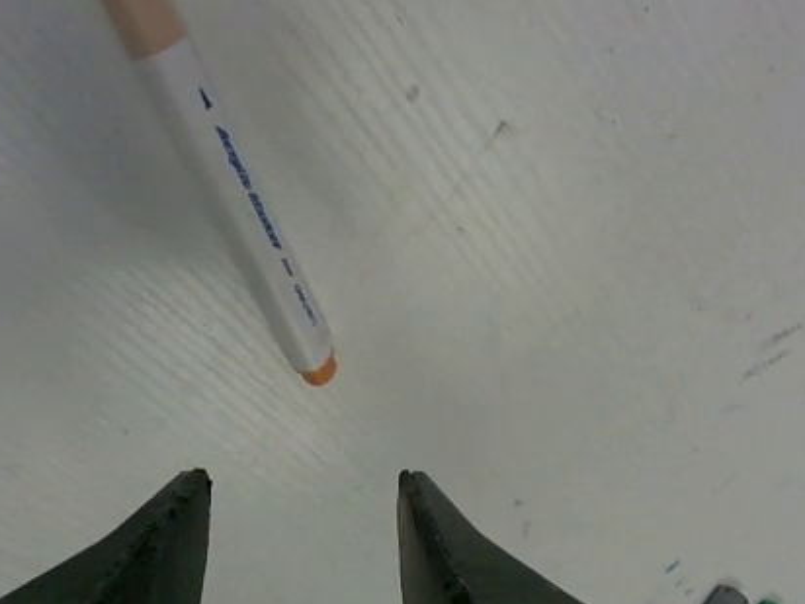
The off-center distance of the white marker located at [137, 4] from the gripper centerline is 0.038 m to the left.
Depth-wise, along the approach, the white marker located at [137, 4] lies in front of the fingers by 0.085 m.
